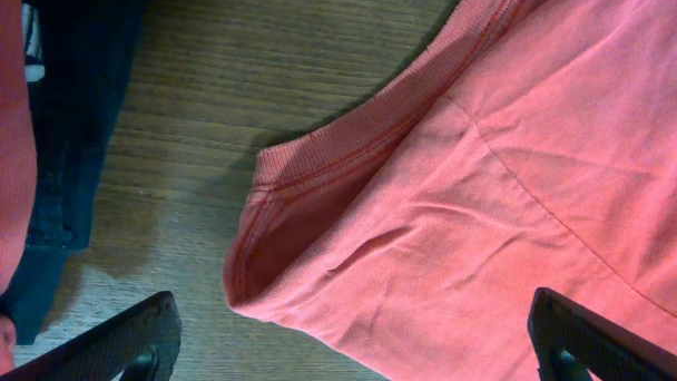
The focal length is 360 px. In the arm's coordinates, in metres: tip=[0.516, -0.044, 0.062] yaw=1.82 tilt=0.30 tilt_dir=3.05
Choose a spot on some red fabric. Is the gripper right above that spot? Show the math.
Red fabric: pixel (18, 169)
Spot straight below the gripper: (339, 236)
Offset right in the image ≈ -0.094 m
Offset up in the image ≈ 0.034 m
Image right, in the arm's axes = (cos(yaw), sin(yaw)) = (cos(1.82), sin(1.82)) = (-0.247, 0.969)
Image up, in the arm's axes = (-sin(yaw), cos(yaw)) = (-0.969, -0.247)
Move = offset right * image right + offset up * image up = -0.094 * (-0.247, 0.969) + 0.034 * (-0.969, -0.247) = (-0.010, -0.099) m
New position = tip + move = (0.516, -0.044) + (-0.010, -0.099) = (0.506, -0.143) m
Length of the move = sqrt((-0.010)^2 + (-0.099)^2) = 0.100 m
Lined up (within 0.02 m)? 0.100 >= 0.02, so no
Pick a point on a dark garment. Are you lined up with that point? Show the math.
Dark garment: pixel (90, 9)
Spot straight below the gripper: (339, 236)
Offset right in the image ≈ -0.079 m
Offset up in the image ≈ 0.082 m
Image right, in the arm's axes = (cos(yaw), sin(yaw)) = (cos(1.82), sin(1.82)) = (-0.247, 0.969)
Image up, in the arm's axes = (-sin(yaw), cos(yaw)) = (-0.969, -0.247)
Move = offset right * image right + offset up * image up = -0.079 * (-0.247, 0.969) + 0.082 * (-0.969, -0.247) = (-0.060, -0.097) m
New position = tip + move = (0.516, -0.044) + (-0.060, -0.097) = (0.456, -0.141) m
Length of the move = sqrt((-0.060)^2 + (-0.097)^2) = 0.114 m
Lined up (within 0.02 m)? 0.114 >= 0.02, so no
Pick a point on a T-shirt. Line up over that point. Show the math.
T-shirt: pixel (510, 179)
Spot straight below the gripper: (339, 236)
Offset right in the image ≈ 0.078 m
Offset up in the image ≈ 0.022 m
Image right, in the arm's axes = (cos(yaw), sin(yaw)) = (cos(1.82), sin(1.82)) = (-0.247, 0.969)
Image up, in the arm's axes = (-sin(yaw), cos(yaw)) = (-0.969, -0.247)
Move = offset right * image right + offset up * image up = 0.078 * (-0.247, 0.969) + 0.022 * (-0.969, -0.247) = (-0.041, 0.070) m
New position = tip + move = (0.516, -0.044) + (-0.041, 0.070) = (0.475, 0.026) m
Length of the move = sqrt((-0.041)^2 + 0.070^2) = 0.081 m
Lined up to begin with (within 0.02 m)? 0.081 >= 0.02, so no
